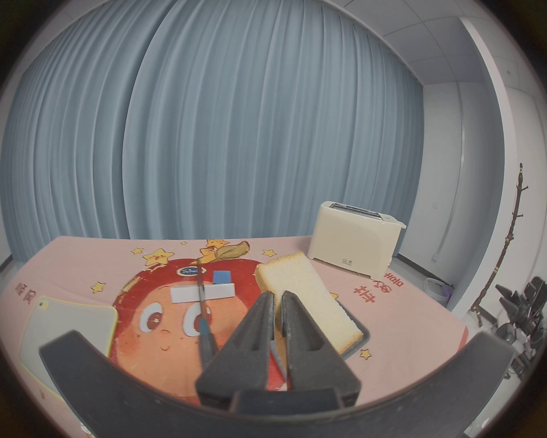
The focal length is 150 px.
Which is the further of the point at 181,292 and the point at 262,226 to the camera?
the point at 262,226

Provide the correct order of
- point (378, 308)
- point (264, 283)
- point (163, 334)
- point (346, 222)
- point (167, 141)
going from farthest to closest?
point (167, 141) > point (346, 222) > point (378, 308) > point (163, 334) > point (264, 283)

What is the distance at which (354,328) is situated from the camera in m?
0.071

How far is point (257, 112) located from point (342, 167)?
76.6 cm

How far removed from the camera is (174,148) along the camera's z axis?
736 millimetres

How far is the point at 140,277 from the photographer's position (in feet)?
0.793

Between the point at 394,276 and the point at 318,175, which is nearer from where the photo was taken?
the point at 394,276

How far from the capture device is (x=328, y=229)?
37.0cm

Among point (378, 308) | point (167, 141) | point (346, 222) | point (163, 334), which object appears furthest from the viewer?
point (167, 141)

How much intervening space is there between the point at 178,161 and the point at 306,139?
844 mm

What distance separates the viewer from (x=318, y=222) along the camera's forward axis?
38.1 centimetres

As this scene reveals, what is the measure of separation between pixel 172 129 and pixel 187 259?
81.0 cm

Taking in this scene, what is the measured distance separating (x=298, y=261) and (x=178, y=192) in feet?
3.149

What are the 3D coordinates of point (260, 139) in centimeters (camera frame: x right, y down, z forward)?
(-7.7, -48.2, 83.7)

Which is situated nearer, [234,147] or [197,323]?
[197,323]

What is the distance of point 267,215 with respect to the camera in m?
1.042

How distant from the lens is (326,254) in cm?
38.5

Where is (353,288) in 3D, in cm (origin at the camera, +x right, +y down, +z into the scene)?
(18.6, 16.0, 30.4)

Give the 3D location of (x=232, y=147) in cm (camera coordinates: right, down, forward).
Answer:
(-23.9, -42.1, 80.5)

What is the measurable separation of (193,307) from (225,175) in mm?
766

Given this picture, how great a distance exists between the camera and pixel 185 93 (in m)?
0.630

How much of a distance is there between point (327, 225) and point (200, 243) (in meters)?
0.370

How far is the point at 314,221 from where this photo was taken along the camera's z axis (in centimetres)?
118.2
